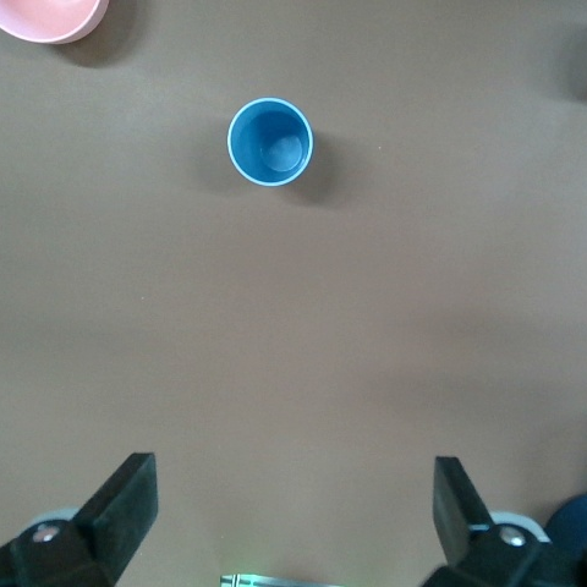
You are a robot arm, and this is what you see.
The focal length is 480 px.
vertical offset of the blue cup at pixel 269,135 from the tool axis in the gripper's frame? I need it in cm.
Up: 19.5cm.
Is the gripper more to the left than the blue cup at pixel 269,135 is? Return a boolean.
False
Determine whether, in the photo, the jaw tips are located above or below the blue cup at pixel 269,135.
Below.
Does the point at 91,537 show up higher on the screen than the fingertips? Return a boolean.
False.
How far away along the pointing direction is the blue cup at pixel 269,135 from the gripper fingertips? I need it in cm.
Around 39.1cm.
